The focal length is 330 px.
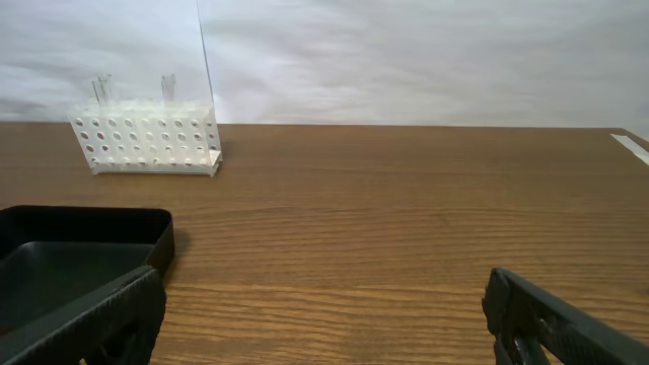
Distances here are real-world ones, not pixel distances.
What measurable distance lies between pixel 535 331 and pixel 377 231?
0.988 feet

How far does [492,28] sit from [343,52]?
0.242 meters

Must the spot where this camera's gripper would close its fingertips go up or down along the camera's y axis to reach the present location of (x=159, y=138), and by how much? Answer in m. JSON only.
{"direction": "up", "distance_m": 0.094}

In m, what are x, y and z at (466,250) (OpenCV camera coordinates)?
(0.153, 0.069, 0.352)

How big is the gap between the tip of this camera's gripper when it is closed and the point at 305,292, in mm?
217

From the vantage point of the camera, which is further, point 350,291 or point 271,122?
point 271,122

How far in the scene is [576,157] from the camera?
0.528m

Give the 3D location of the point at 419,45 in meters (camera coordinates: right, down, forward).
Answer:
(0.160, -0.233, 0.548)

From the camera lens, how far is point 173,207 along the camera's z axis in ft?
1.349

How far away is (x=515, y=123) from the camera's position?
0.619 meters

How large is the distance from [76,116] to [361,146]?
0.407 meters

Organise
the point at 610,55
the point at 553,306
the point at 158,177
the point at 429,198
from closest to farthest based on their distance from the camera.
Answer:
the point at 553,306, the point at 429,198, the point at 158,177, the point at 610,55

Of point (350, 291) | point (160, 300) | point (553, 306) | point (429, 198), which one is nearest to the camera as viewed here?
point (553, 306)

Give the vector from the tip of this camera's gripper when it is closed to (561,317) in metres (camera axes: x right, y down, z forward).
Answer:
(0.051, -0.002, -0.029)

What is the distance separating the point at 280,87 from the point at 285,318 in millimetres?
423

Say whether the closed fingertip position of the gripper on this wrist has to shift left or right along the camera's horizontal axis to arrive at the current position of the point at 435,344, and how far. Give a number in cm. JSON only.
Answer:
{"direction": "right", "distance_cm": 9.0}

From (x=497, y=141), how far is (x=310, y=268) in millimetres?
431

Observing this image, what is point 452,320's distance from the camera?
0.281 meters

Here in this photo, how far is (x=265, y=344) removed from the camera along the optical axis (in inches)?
10.32

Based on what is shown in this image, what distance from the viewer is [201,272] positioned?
32.3 cm

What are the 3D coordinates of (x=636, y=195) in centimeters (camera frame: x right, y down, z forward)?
(41.9, 1.3, 44.1)

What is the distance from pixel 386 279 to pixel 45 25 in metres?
0.660

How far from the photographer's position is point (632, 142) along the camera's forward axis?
57.8cm

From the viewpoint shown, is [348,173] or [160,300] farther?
[348,173]

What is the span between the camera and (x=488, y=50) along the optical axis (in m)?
0.549

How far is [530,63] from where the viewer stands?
1.830ft
